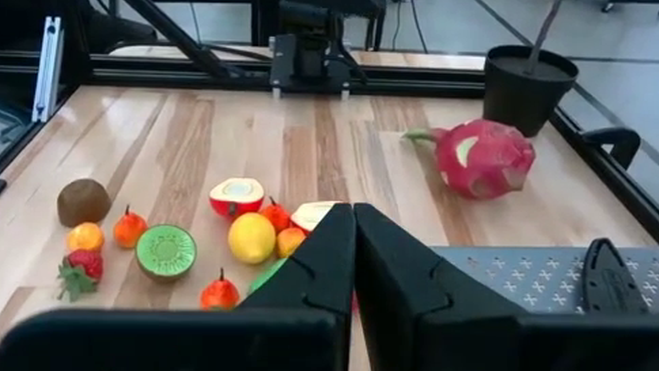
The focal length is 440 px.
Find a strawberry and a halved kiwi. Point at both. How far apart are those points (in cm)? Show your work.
Strawberry: at (80, 271), depth ≈ 36.2 cm
Halved kiwi: at (165, 246), depth ≈ 38.3 cm
Difference across the image ≈ 6.5 cm
Depth difference = 38.3 - 36.2 = 2.1 cm
Total distance = sqrt(difference across the image^2 + depth difference^2) = sqrt(6.5^2 + 2.1^2) = 6.8 cm
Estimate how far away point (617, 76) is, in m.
2.863
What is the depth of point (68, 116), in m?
0.610
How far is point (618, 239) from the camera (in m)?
0.467
